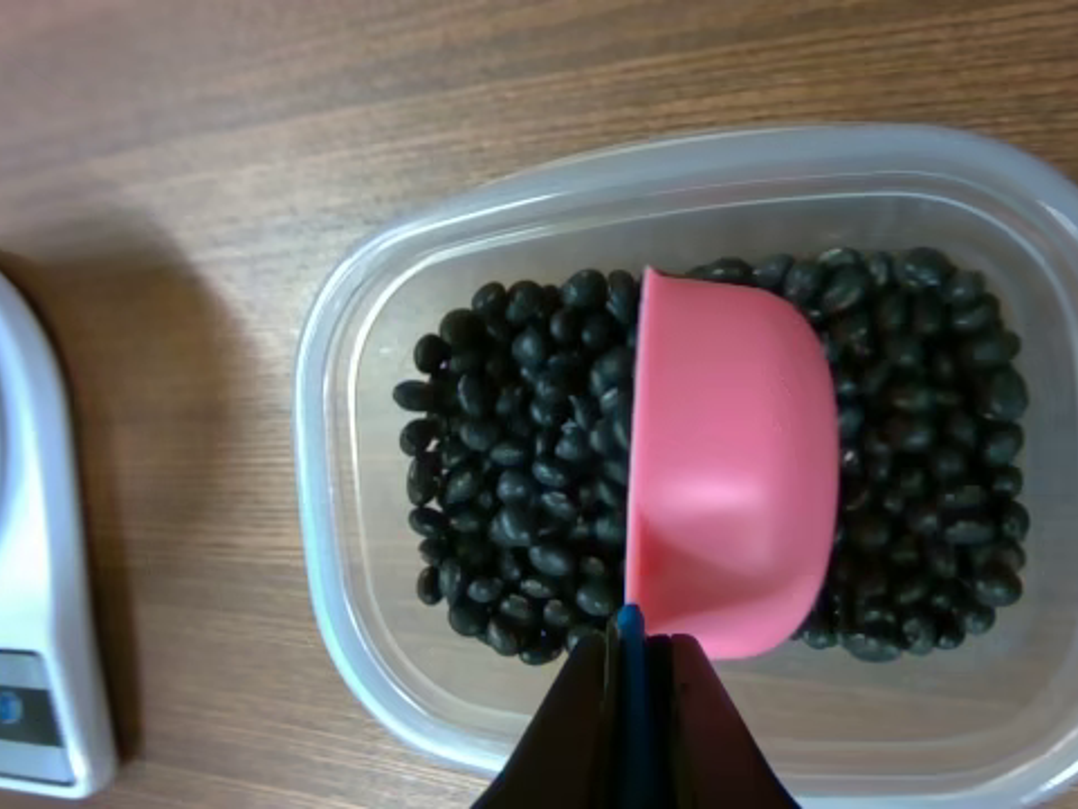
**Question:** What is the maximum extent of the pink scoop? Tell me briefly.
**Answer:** Somewhere around 6.7 centimetres.

